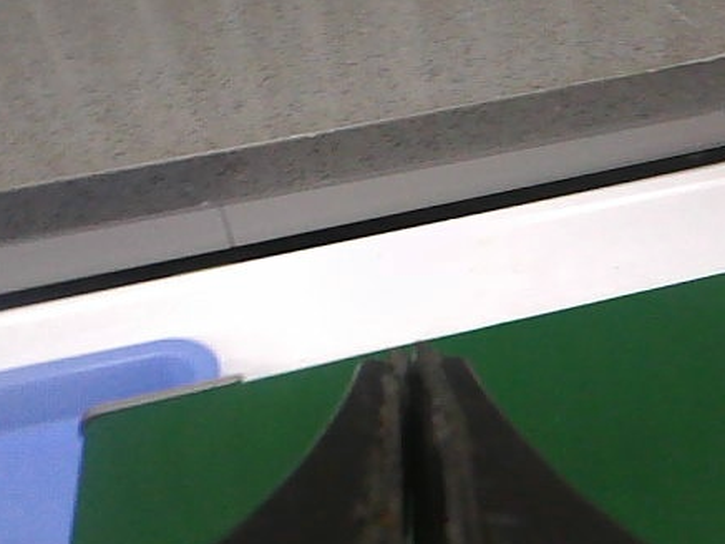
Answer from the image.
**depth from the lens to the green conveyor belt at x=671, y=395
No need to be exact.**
37 cm.

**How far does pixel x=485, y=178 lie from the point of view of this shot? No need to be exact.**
60 cm.

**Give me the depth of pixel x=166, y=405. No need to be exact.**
41 cm.

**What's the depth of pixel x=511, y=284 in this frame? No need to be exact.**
54 cm.

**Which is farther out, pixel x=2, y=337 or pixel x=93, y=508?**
Pixel x=2, y=337.

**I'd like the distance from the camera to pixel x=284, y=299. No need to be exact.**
56 cm.

